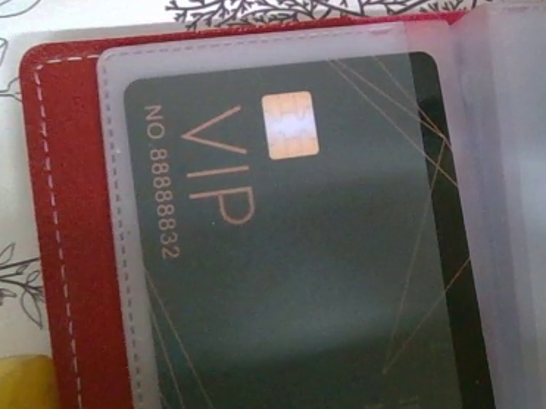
- How far is the open card holder at <69, 252> from where the picture was taken? Answer in a sentence.
- Its depth is about 9.5 cm.
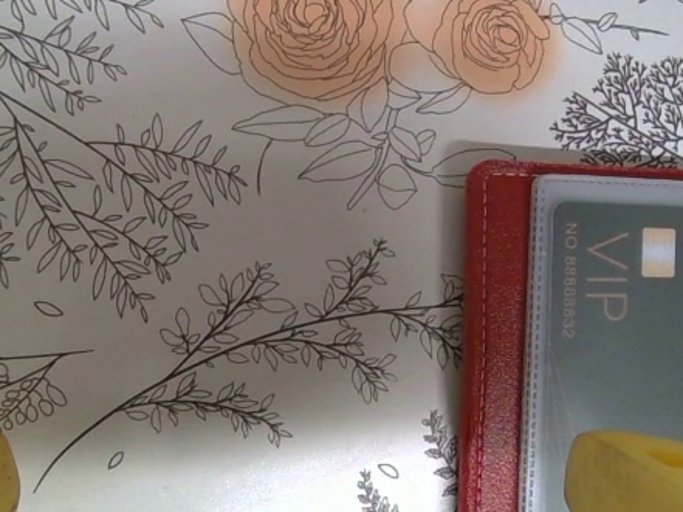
- How far is the dark credit card at <646, 314> from where the picture was taken? Answer in a sentence.
- Its depth is about 13.7 cm.
